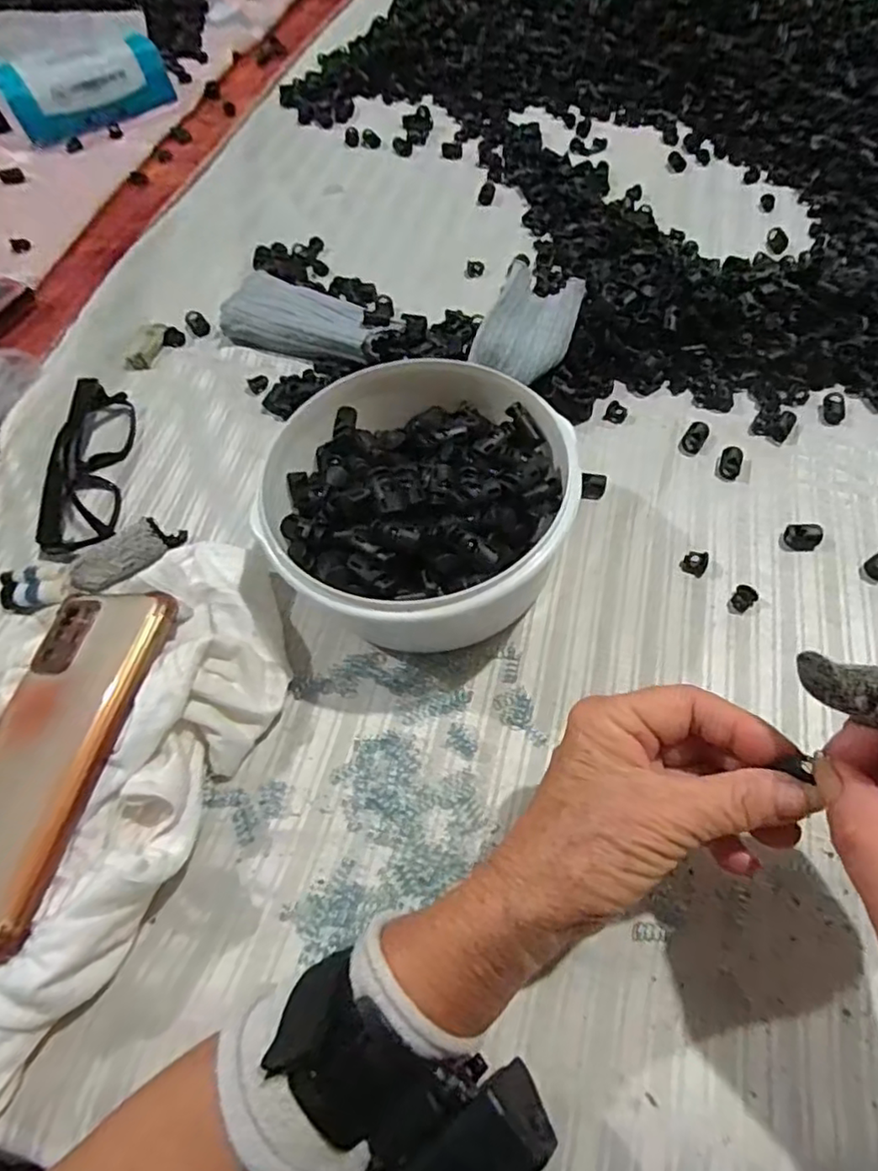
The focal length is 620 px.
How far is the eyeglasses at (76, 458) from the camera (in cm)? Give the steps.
Endpoints: (97, 379), (61, 560)
True size ~ 11.9 cm
Size in the image = sqrt((97 - 61)**2 + (560 - 379)**2) = 185 px
Distance = focal length * true size / size in the image = 620 * 11.9 / 185 = 39.9 cm
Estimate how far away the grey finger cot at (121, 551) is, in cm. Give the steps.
Endpoints: (75, 591), (183, 530)
True size ~ 7.3 cm
Size in the image = sqrt((183 - 75)**2 + (591 - 530)**2) = 124 px
Distance = focal length * true size / size in the image = 620 * 7.3 / 124 = 36.5 cm
